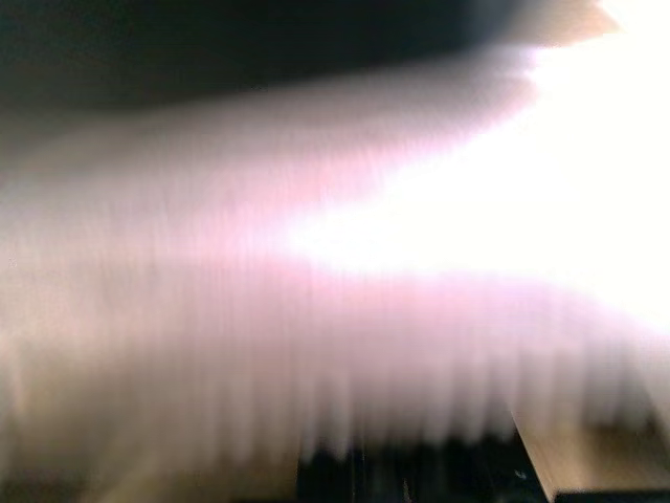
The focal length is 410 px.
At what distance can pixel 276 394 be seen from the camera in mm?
72

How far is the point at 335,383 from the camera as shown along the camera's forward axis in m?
0.07
